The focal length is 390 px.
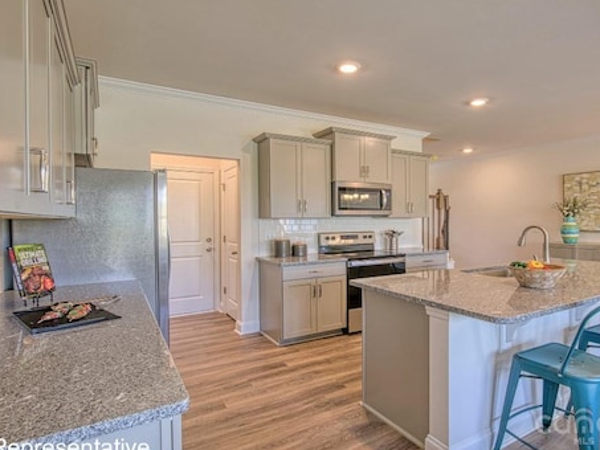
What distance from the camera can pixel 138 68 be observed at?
10.7ft

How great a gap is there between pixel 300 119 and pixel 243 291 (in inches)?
78.0

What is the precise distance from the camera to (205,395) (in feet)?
9.34

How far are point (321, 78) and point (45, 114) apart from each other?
2.36m

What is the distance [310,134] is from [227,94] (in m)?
1.05

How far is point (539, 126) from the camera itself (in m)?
4.73

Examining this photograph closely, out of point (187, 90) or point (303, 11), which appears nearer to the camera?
point (303, 11)

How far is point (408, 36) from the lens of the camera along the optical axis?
2503mm

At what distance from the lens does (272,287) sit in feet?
13.0

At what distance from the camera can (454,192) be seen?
25.1 feet

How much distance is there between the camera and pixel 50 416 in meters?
0.90

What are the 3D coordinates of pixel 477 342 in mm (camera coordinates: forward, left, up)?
(1880, -891, -587)

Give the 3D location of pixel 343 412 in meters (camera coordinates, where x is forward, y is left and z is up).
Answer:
(2.49, -0.29, -1.19)

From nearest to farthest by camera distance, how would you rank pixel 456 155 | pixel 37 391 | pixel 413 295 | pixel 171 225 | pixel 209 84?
1. pixel 37 391
2. pixel 413 295
3. pixel 209 84
4. pixel 171 225
5. pixel 456 155

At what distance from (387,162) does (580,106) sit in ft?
6.97

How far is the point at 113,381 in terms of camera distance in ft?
3.53

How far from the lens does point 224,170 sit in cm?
502

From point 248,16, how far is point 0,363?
2.08 meters

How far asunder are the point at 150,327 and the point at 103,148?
8.39 ft

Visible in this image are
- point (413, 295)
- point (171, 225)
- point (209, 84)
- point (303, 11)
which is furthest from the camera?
point (171, 225)

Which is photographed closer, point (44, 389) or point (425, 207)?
point (44, 389)

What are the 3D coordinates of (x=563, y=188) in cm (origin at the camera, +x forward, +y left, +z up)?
(555, -402, 55)

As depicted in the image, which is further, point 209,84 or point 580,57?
point 209,84
